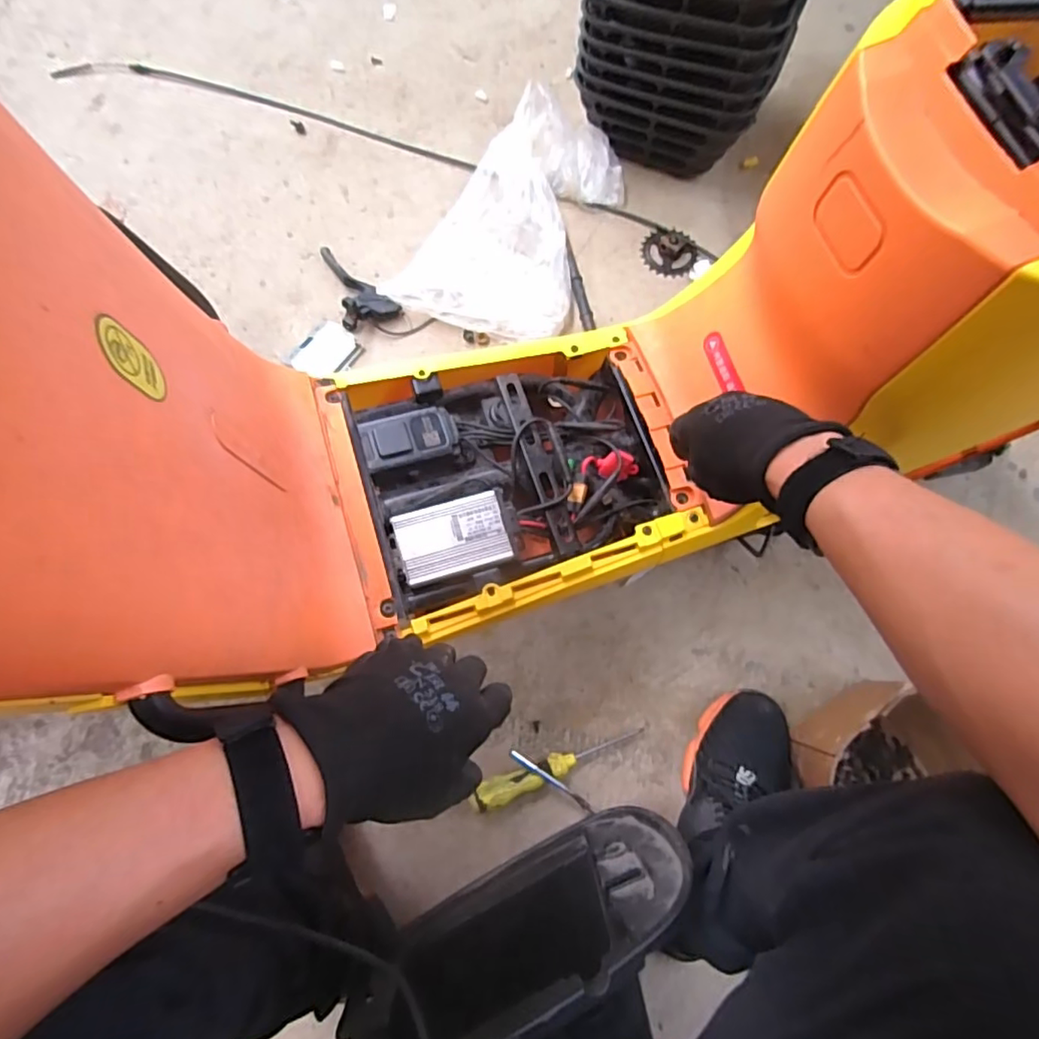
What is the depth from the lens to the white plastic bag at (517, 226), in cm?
85.2
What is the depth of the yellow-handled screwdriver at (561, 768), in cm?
65.1
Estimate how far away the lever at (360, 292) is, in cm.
83.6
